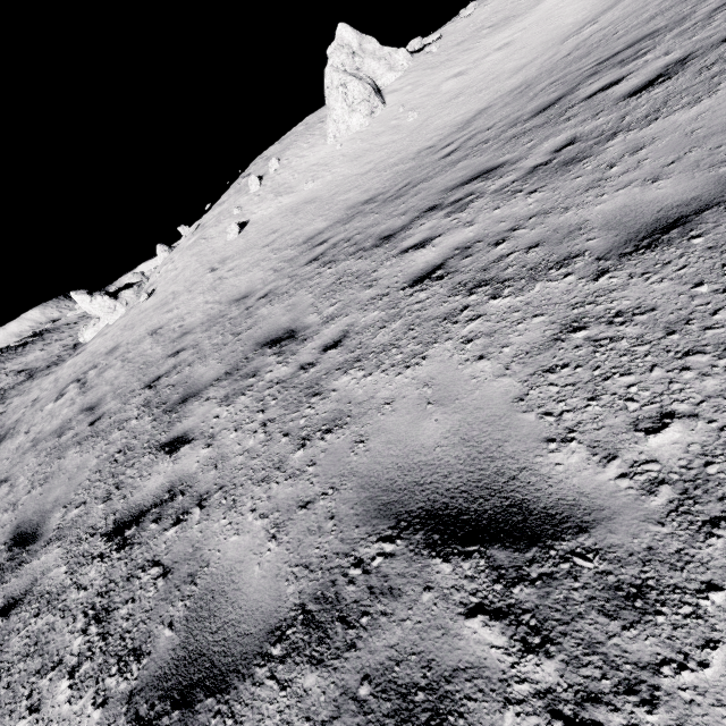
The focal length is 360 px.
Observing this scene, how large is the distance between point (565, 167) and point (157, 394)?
7.02 meters

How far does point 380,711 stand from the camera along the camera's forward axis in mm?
1406

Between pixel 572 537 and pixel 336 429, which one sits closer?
pixel 572 537

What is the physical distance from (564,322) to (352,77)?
1659cm

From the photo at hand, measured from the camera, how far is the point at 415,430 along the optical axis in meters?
2.46

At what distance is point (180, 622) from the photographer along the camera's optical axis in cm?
229

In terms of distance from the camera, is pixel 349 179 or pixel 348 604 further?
pixel 349 179

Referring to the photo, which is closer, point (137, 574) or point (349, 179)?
point (137, 574)

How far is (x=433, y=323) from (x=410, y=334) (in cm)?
25

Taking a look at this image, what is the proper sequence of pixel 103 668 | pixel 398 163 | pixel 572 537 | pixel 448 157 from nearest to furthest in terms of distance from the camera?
pixel 572 537
pixel 103 668
pixel 448 157
pixel 398 163

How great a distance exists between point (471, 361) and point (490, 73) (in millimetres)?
13857

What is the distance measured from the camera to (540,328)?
252cm

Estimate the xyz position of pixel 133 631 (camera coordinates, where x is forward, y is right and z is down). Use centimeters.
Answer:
(245, -155, 181)

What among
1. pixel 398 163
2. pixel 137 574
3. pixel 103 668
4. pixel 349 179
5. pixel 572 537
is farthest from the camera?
pixel 349 179

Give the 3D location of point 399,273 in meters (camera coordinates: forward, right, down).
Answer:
(4.73, 0.48, -1.16)

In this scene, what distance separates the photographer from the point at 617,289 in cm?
238

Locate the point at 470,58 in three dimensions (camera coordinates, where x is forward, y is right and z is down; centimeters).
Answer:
(1400, 413, -1175)

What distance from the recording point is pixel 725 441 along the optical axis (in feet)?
4.73

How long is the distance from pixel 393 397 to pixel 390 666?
169 centimetres

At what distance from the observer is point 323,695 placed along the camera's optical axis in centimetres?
155

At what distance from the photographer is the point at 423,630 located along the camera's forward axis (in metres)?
1.54

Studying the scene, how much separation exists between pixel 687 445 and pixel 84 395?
451 inches

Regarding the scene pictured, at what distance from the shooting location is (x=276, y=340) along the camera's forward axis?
538 cm
